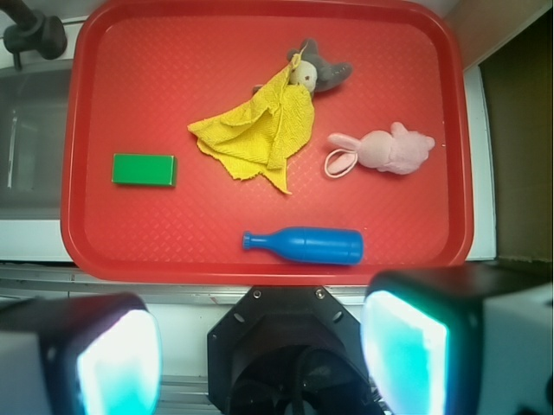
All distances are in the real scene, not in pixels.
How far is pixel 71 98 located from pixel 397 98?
334 millimetres

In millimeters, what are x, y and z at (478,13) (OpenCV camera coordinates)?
(213, -196, 250)

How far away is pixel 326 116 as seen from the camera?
0.939 ft

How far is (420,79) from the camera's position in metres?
0.290

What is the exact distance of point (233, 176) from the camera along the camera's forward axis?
280 mm

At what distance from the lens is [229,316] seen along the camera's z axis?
0.869ft

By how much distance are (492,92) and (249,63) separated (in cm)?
26.6

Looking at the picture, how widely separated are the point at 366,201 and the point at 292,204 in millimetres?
74

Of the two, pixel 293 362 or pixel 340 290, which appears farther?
pixel 340 290

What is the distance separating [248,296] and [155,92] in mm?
225

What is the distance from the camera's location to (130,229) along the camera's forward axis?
28.1 centimetres

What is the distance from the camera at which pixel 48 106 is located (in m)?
0.293

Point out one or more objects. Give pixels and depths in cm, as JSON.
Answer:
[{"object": "yellow cloth", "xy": [259, 135], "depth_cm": 26.8}, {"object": "green block", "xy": [144, 169], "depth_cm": 27.1}, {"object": "blue bottle", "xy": [304, 245], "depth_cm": 25.8}, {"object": "pink plush", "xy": [385, 149], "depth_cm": 25.8}, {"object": "grey stuffed toy", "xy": [322, 73], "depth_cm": 25.8}]

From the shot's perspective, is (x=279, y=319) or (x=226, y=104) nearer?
(x=279, y=319)

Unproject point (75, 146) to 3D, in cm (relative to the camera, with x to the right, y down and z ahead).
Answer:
(-18.6, -6.5, 27.3)

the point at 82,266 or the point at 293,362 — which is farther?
the point at 82,266

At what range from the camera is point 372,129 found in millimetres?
286

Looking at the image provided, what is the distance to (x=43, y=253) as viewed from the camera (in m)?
0.285
